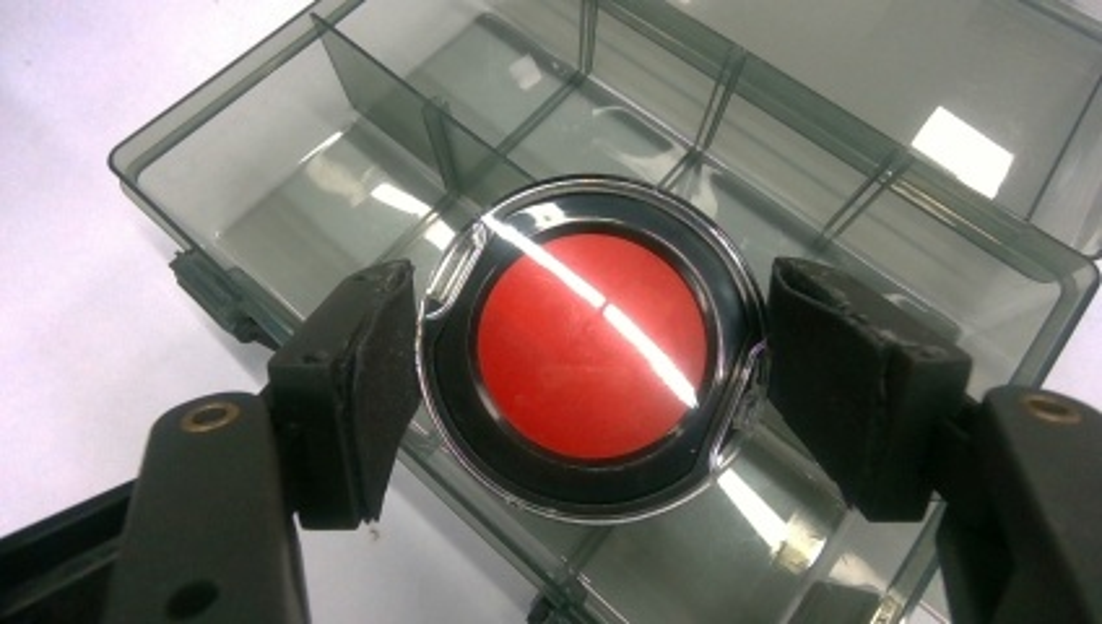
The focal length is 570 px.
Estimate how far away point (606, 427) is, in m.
0.085
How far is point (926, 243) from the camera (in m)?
0.163
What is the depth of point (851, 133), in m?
0.144
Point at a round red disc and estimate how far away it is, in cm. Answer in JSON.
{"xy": [591, 321], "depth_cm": 8.8}
